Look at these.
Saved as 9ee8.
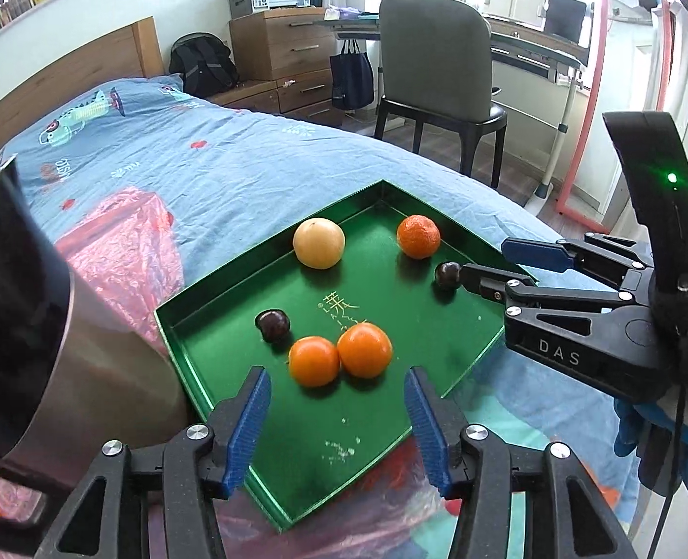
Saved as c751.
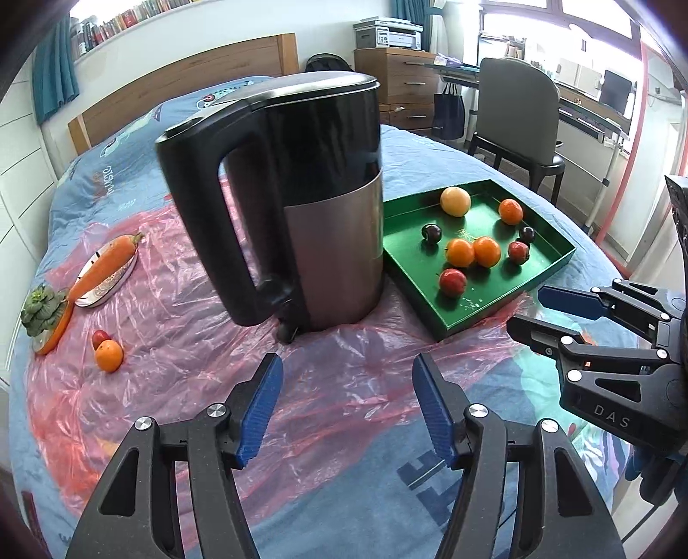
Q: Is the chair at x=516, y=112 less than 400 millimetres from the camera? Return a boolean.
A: false
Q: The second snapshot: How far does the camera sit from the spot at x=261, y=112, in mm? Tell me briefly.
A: The scene depth at the spot at x=261, y=112 is 115 millimetres.
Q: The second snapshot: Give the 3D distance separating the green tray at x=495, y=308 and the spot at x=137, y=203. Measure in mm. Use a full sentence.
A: distance from the green tray at x=495, y=308 to the spot at x=137, y=203 is roughly 856 millimetres
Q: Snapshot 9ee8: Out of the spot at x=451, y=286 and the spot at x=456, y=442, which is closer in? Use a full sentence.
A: Looking at the spot at x=451, y=286 and the spot at x=456, y=442, the camera sits closer to the spot at x=456, y=442.
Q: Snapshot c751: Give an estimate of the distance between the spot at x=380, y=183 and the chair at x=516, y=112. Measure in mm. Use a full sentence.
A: A string stretched from the spot at x=380, y=183 to the chair at x=516, y=112 would measure 1103 millimetres.
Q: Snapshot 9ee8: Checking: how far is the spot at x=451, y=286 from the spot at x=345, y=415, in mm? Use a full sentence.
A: The 3D distance between the spot at x=451, y=286 and the spot at x=345, y=415 comes to 151 millimetres.
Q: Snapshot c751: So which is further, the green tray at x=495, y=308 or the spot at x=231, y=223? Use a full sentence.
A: Seen from the camera, of the green tray at x=495, y=308 and the spot at x=231, y=223 the further one is the green tray at x=495, y=308.
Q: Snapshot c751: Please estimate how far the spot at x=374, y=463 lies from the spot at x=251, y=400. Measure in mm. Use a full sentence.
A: From the spot at x=374, y=463 to the spot at x=251, y=400 it is 160 millimetres.
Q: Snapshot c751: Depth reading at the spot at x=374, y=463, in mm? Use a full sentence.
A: Seen from the camera, the spot at x=374, y=463 lies at a depth of 186 millimetres.
